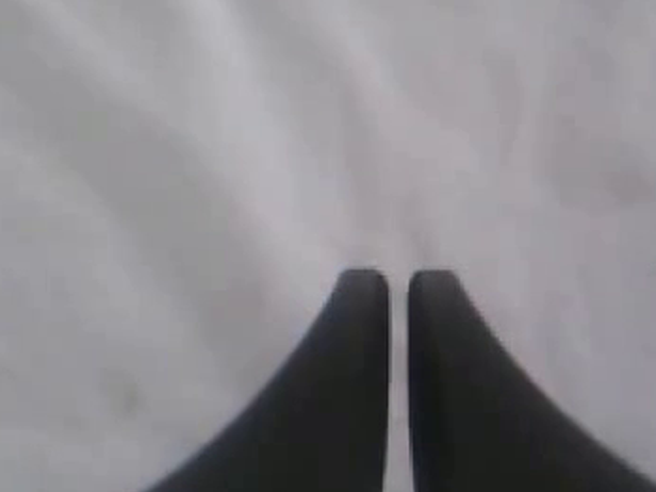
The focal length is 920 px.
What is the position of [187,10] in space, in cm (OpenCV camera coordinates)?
(-2.9, -4.9, 19.3)

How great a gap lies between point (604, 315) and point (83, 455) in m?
0.12

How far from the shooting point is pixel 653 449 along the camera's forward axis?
0.23 metres

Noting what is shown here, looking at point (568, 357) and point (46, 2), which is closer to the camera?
point (46, 2)

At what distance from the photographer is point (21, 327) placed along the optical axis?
19.9 cm

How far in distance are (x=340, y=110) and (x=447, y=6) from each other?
36 millimetres

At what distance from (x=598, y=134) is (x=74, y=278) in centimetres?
12.4

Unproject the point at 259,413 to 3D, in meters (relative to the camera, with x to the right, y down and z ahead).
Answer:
(-0.006, 0.015, 0.087)

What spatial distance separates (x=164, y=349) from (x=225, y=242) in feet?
0.09

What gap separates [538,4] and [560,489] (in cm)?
16.2

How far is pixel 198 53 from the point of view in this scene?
19.4cm

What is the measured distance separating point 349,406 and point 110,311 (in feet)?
0.40

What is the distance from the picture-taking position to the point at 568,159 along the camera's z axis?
0.22 meters

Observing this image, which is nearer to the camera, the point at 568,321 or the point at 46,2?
the point at 46,2

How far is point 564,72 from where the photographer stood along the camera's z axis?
217 mm

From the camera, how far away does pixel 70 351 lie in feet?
0.66

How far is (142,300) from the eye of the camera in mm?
203

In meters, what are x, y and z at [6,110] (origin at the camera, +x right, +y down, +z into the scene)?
(-0.063, -0.027, 0.190)

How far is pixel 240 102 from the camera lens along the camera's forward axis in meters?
0.20

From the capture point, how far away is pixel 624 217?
0.730ft
